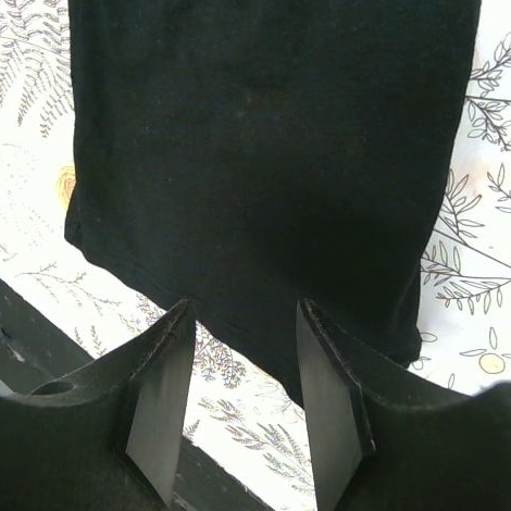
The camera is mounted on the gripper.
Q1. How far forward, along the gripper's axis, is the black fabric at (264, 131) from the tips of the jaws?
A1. 66 millimeters.

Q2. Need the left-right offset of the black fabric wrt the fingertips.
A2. 7 millimeters to the right.

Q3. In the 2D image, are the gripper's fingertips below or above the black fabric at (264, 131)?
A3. Below.

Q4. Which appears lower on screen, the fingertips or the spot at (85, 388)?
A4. The spot at (85, 388).

